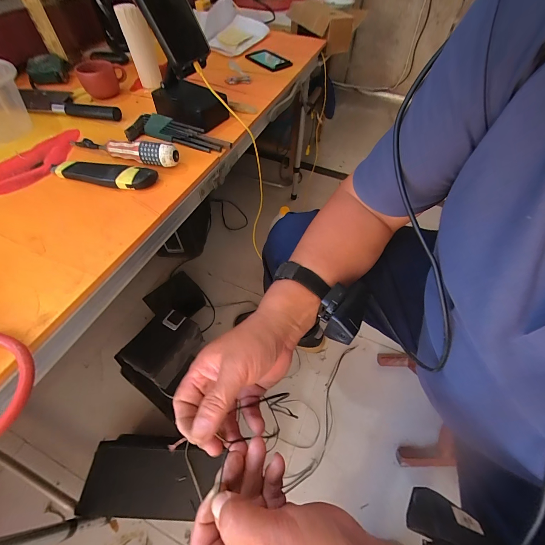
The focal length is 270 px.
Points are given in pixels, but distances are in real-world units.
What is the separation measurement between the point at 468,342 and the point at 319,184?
41.27 inches

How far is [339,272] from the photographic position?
0.306 m

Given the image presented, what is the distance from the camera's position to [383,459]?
0.650 meters

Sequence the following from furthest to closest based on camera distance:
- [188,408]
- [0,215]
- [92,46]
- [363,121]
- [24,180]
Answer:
[363,121]
[92,46]
[24,180]
[0,215]
[188,408]

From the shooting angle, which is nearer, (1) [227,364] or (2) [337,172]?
(1) [227,364]

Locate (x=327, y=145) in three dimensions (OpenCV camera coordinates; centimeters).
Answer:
(27.1, -63.0, 132.4)

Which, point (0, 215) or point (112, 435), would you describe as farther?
point (112, 435)

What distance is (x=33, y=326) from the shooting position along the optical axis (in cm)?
25.4

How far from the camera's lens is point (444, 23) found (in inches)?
46.27

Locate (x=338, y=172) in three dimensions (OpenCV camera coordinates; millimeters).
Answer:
(311, -469, 1253)

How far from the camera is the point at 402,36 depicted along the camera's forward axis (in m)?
1.146

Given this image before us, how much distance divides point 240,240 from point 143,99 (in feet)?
1.960

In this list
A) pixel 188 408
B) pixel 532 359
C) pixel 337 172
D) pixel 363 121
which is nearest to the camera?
pixel 532 359

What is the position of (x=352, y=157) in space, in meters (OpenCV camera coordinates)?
(0.403, -0.576, 1.341)

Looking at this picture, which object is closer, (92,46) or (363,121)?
(92,46)

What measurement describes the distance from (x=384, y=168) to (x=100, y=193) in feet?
1.217

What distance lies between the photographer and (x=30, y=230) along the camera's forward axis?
326 millimetres

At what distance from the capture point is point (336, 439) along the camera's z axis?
665mm

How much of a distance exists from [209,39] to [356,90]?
1.012 metres

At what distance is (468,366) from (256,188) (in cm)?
110.0

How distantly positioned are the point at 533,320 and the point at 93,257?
399 mm

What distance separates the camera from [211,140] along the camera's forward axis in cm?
43.8

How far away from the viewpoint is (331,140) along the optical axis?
1342 millimetres
